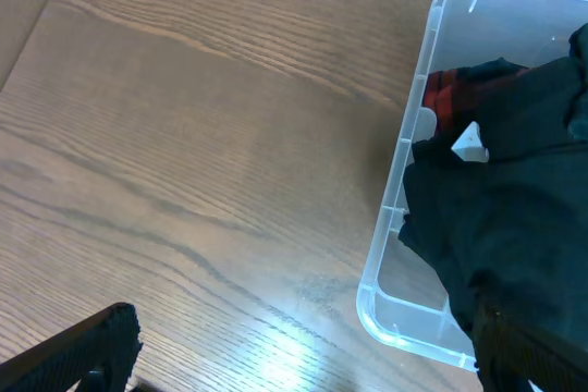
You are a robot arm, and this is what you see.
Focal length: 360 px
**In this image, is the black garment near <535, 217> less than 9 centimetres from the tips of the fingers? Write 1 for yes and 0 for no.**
0

